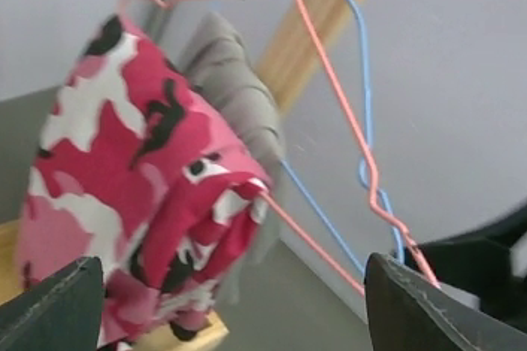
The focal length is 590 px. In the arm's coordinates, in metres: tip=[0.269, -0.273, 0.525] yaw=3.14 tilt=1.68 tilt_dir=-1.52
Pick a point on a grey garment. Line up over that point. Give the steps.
Grey garment: at (215, 66)
Spot straight below the gripper: below the image
Offset right in the image ≈ 0.047 m
Offset up in the image ≈ 0.368 m
Image right, in the arm's axes = (cos(yaw), sin(yaw)) = (cos(3.14), sin(3.14)) = (-1.000, 0.002)
Image up, in the arm's axes = (-sin(yaw), cos(yaw)) = (-0.002, -1.000)
Move = offset right × image right + offset up × image up = 0.047 × (-1.000, 0.002) + 0.368 × (-0.002, -1.000) = (-0.048, -0.368) m
New position = tip + move = (0.269, -0.273) + (-0.048, -0.368) = (0.221, -0.641) m
Length of the move = √((-0.048)² + (-0.368)²) = 0.371 m
Lined up already (within 0.02 m)? 0.371 ≥ 0.02, so no
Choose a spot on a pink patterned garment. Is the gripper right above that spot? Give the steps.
Pink patterned garment: at (147, 185)
Spot straight below the gripper: below the image
Offset right in the image ≈ 0.012 m
Offset up in the image ≈ 0.234 m
Image right, in the arm's axes = (cos(yaw), sin(yaw)) = (cos(3.14), sin(3.14)) = (-1.000, 0.002)
Image up, in the arm's axes = (-sin(yaw), cos(yaw)) = (-0.002, -1.000)
Move = offset right × image right + offset up × image up = 0.012 × (-1.000, 0.002) + 0.234 × (-0.002, -1.000) = (-0.012, -0.234) m
New position = tip + move = (0.269, -0.273) + (-0.012, -0.234) = (0.257, -0.507) m
Length of the move = √((-0.012)² + (-0.234)²) = 0.234 m
Lined up (within 0.02 m)? 0.234 ≥ 0.02, so no
